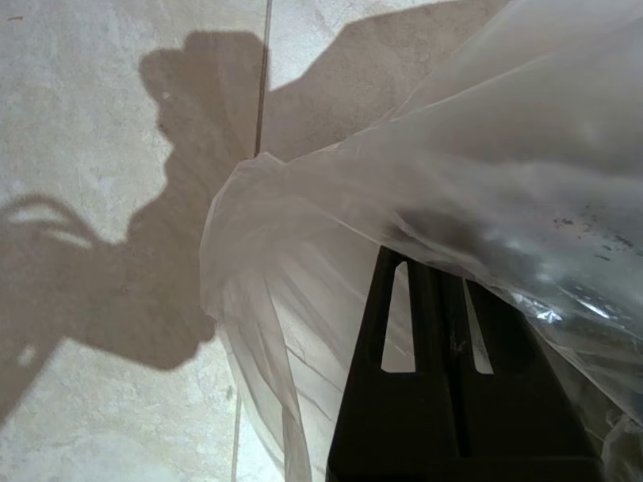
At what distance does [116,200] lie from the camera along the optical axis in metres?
0.366

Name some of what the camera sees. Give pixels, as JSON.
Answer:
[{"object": "new bag", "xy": [587, 149]}]

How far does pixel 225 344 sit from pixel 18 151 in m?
0.186

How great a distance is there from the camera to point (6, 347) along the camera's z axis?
377mm

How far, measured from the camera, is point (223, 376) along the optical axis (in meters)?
0.386

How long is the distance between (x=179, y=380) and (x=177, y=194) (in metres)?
0.134

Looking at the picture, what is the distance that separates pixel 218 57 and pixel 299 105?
0.061 meters

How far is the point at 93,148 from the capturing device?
361mm

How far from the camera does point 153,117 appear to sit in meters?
0.359

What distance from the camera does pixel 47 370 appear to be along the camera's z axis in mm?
381

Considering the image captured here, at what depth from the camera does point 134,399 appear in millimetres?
386

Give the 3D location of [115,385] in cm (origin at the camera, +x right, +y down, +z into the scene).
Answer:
(-14.6, 10.3, 38.4)

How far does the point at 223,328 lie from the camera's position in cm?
37.5

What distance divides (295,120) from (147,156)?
10.3cm

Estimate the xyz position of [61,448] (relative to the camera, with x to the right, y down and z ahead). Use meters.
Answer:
(-0.185, 0.149, 0.389)
